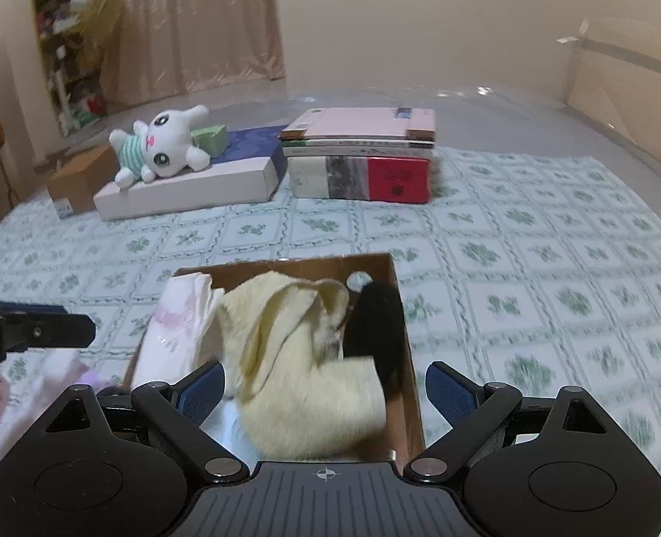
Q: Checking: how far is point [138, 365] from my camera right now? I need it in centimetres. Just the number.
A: 23.8
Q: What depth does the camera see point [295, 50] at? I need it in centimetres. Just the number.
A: 114.8
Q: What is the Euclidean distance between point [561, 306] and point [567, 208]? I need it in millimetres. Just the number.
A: 254
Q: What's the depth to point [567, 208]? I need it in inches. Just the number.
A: 19.3
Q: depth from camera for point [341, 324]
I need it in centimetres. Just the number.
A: 30.8
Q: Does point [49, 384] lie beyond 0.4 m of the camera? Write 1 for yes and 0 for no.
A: 0
